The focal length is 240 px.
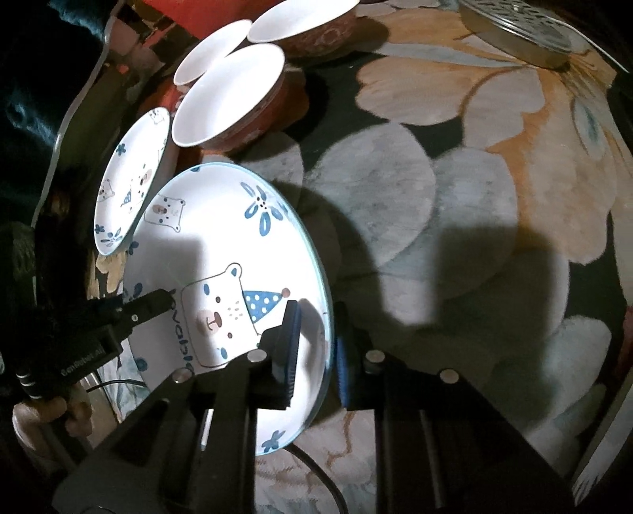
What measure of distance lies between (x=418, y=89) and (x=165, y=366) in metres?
0.291

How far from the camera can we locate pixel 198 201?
0.508 feet

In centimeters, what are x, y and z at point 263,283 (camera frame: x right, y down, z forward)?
(-2.8, 1.9, 13.8)

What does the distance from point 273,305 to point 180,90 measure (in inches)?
14.19

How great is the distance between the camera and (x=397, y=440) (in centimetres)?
4.3

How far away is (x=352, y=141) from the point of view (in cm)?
15.2

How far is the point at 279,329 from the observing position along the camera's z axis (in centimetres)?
9.7

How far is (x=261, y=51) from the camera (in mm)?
144

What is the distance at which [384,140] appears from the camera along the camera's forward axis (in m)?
0.144

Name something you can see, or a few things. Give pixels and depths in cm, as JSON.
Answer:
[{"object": "flowered counter", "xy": [454, 206], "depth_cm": 12.2}]

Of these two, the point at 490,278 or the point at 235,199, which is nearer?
the point at 490,278

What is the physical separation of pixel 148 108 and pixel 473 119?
0.475m

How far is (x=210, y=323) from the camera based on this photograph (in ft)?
0.503

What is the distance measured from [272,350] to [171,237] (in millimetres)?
137

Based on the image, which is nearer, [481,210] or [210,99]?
[481,210]

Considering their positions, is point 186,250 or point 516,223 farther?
point 186,250

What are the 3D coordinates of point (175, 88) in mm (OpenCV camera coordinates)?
(-223, -265, 282)

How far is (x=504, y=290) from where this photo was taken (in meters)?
0.104
